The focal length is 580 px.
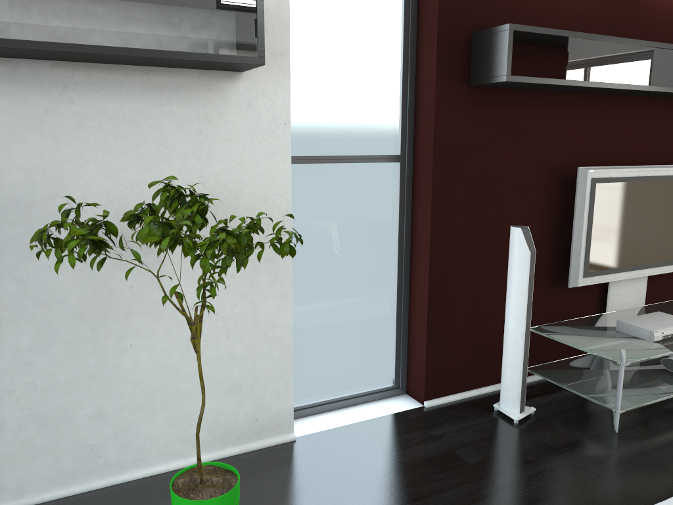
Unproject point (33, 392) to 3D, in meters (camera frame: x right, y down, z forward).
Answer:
(-1.37, 0.63, 2.64)

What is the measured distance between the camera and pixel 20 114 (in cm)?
243

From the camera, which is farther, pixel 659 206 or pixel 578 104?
pixel 659 206

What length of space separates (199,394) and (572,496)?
6.20 feet

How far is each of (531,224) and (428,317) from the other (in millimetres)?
976

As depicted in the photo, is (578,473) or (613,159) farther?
(613,159)

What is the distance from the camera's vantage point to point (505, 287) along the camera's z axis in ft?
12.7

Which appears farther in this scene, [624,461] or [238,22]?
[624,461]

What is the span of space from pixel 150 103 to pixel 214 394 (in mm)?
1486

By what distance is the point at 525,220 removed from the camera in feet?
12.6

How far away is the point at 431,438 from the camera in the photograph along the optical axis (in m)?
3.31

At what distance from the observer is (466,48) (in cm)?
340

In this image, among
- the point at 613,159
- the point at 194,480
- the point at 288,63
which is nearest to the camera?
the point at 194,480

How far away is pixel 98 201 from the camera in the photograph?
2625mm

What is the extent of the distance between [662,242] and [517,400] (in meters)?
1.75

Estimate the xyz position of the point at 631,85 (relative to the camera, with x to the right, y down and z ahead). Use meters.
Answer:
(1.85, -1.04, 3.65)

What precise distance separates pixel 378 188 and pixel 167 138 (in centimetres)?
133

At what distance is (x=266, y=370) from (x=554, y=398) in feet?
6.42

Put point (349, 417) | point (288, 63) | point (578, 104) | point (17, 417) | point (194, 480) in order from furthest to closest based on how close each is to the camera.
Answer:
1. point (578, 104)
2. point (349, 417)
3. point (288, 63)
4. point (17, 417)
5. point (194, 480)

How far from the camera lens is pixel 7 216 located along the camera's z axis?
247cm

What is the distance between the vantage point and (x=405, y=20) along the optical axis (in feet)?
11.2

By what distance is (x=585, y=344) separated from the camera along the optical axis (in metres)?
3.60

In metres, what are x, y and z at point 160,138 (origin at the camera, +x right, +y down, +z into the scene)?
(-0.82, -0.53, 2.70)
